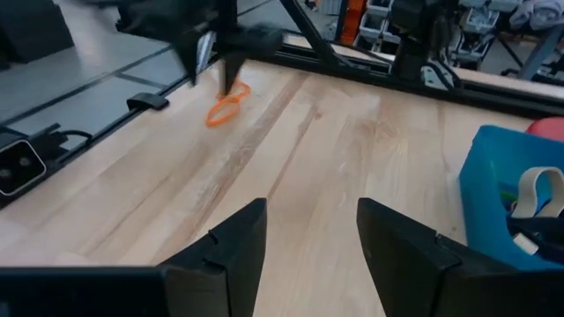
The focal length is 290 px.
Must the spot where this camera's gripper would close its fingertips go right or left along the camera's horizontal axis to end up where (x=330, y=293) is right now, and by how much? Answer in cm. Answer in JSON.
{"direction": "right", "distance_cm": 2.8}

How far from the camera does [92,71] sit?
2.29m

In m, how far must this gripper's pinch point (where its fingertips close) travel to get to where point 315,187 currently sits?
0.22

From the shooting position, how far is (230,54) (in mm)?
322

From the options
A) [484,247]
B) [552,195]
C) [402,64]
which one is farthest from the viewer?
[402,64]

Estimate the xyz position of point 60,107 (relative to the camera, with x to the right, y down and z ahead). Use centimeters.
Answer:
(-148.0, -34.8, 187.9)

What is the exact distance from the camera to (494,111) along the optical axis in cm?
49.0

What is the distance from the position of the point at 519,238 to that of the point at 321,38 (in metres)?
0.42

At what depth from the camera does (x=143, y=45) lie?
9.120ft

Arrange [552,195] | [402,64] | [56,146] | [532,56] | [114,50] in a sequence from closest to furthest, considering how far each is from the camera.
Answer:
[552,195], [56,146], [402,64], [532,56], [114,50]

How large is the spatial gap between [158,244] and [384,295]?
0.740ft

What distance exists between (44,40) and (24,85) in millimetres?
624

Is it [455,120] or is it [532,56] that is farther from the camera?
[532,56]

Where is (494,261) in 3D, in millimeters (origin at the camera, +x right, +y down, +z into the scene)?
(46, 22, 62)

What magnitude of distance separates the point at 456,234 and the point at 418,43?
33.1 cm

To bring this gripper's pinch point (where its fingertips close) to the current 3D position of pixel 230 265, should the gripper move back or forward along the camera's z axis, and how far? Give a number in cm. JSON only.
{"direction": "back", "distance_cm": 4.8}

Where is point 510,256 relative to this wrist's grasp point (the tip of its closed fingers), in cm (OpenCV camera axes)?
(15.7, 5.3, 9.9)

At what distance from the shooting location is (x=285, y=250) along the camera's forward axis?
26.1 centimetres

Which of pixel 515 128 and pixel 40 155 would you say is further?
pixel 515 128

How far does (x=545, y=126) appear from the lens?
1.341 ft

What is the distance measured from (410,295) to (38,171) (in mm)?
360

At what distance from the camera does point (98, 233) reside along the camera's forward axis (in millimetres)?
260

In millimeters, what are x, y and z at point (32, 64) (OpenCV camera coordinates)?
(-2045, -778, 2306)

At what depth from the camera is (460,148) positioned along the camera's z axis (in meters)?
0.40

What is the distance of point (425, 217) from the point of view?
301 mm

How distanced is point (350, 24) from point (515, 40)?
266.2cm

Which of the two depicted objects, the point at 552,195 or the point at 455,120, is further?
the point at 455,120
